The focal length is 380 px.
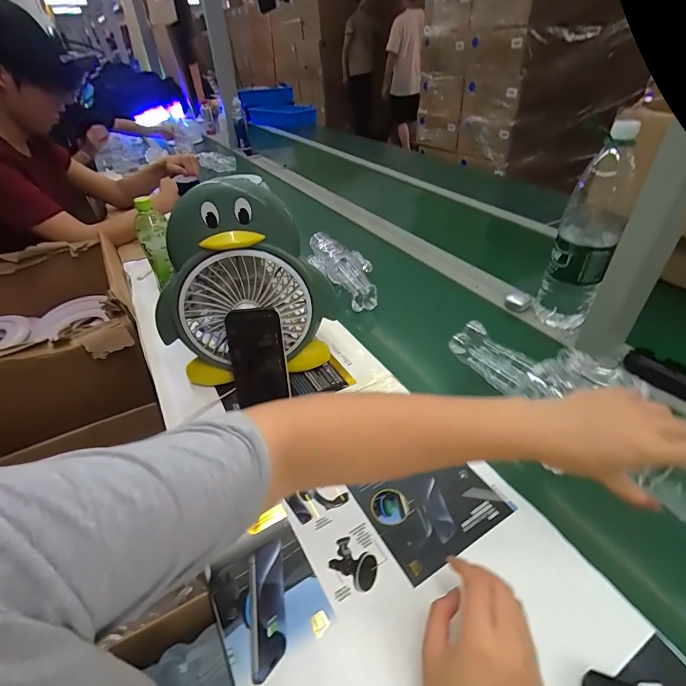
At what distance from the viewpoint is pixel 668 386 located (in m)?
0.575

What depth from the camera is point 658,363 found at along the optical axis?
58.9cm

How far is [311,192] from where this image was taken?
1.524 m

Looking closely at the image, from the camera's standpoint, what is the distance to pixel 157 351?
0.697 meters

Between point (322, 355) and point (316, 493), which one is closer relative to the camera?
point (316, 493)

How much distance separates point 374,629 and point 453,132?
2.724 meters

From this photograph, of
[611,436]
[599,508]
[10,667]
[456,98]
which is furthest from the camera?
[456,98]

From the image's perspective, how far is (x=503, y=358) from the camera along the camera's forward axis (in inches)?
18.89

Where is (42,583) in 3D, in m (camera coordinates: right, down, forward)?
(-0.139, 0.111, 0.175)

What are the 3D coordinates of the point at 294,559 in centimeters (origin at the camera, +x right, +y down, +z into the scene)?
(-5.1, 22.8, 39.9)

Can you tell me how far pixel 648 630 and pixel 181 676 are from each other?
468 mm

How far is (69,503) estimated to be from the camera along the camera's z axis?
0.193 metres

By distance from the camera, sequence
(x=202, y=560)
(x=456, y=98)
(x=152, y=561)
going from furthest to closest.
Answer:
(x=456, y=98) > (x=202, y=560) > (x=152, y=561)

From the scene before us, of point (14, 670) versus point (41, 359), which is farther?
point (41, 359)

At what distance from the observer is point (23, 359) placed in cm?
67.1

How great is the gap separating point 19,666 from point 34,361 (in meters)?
0.680

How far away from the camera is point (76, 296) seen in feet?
3.404

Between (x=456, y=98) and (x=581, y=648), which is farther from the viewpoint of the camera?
(x=456, y=98)

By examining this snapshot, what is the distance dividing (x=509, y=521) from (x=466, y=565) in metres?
0.129

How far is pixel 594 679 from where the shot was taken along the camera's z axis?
30.4 cm

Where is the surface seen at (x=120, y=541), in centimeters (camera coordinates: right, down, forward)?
(-11.9, 10.7, 20.4)

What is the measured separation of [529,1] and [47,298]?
235.7 centimetres

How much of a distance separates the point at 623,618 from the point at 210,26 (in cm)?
175.5
